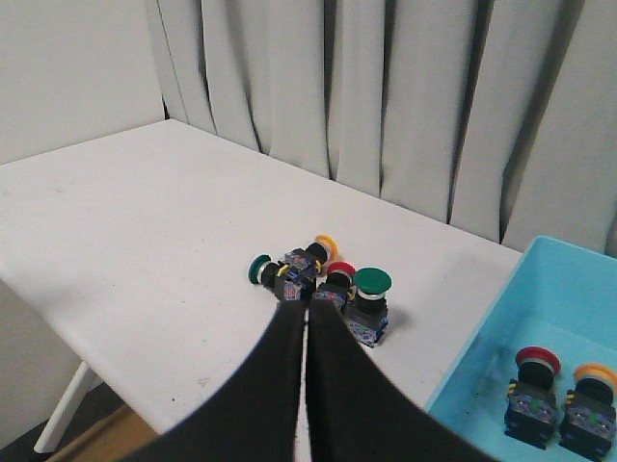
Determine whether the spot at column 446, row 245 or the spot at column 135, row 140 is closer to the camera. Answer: the spot at column 446, row 245
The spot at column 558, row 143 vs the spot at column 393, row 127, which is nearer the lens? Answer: the spot at column 558, row 143
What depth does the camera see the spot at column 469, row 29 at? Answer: approx. 56.5 cm
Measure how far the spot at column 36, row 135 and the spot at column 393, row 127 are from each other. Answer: approx. 63.0 cm
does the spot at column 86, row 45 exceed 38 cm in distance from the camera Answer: yes
